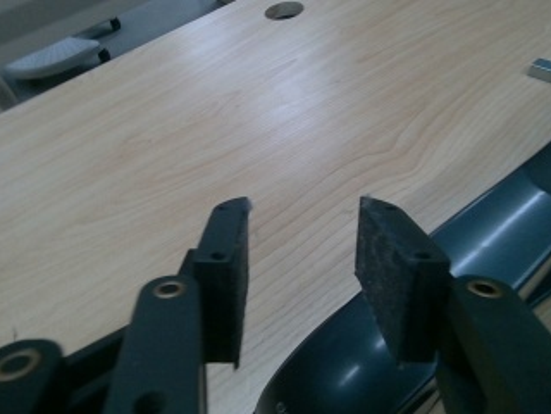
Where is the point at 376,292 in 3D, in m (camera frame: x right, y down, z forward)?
(0.024, 0.021, 0.091)

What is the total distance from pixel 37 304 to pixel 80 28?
4.561ft

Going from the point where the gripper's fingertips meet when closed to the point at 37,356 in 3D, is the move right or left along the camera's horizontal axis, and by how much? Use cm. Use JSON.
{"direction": "left", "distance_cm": 4.4}

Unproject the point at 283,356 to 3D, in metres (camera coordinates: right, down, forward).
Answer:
(0.004, 0.081, 0.204)

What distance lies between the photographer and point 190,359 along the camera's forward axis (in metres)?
0.054

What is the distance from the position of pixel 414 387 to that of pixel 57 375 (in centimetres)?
8.8

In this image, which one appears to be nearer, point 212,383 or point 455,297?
point 455,297

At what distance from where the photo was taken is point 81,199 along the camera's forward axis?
30.7cm

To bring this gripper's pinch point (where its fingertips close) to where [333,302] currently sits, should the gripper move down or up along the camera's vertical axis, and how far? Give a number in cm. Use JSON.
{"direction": "down", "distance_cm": 4.8}

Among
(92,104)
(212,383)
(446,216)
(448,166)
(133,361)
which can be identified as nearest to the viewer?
(133,361)

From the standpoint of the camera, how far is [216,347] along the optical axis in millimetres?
81

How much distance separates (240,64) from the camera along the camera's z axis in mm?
401

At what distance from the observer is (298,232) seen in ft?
0.832

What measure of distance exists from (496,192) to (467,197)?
112mm

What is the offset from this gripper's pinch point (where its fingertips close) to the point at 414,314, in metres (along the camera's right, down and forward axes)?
(0.021, 0.014, -0.039)

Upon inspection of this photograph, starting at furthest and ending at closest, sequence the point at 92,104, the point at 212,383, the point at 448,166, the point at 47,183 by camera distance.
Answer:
the point at 92,104
the point at 47,183
the point at 448,166
the point at 212,383

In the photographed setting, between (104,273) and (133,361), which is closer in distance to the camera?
(133,361)

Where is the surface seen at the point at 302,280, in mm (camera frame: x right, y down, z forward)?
(16, 45, 231)

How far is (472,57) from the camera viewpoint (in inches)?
13.57

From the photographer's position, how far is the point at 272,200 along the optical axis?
274 mm

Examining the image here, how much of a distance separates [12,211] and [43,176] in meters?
0.040

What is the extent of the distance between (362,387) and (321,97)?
27.3cm

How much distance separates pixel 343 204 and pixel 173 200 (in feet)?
0.428

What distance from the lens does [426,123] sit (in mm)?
300

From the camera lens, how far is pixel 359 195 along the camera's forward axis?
26.5cm

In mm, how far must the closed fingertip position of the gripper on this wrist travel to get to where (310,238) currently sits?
137

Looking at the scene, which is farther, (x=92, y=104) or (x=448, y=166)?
(x=92, y=104)
